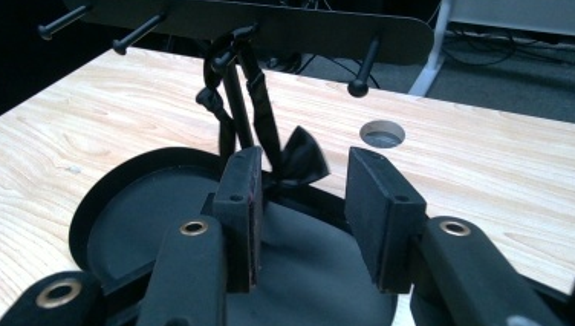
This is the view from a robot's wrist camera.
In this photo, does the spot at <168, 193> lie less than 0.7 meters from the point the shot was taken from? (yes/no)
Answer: Yes
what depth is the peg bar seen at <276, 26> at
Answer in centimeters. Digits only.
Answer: 18
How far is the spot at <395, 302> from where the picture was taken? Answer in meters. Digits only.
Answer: 0.24
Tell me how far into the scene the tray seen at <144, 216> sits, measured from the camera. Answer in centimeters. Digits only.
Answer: 33
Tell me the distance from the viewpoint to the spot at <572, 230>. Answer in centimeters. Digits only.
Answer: 27
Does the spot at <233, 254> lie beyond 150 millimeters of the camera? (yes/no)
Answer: No
